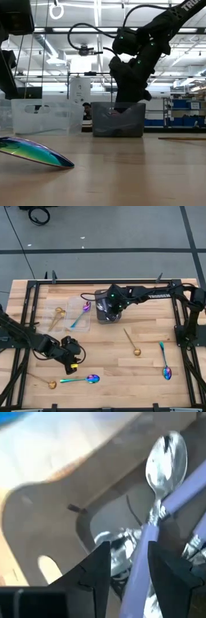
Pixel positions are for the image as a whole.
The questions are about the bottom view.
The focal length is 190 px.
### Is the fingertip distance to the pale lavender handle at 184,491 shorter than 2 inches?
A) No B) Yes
A) No

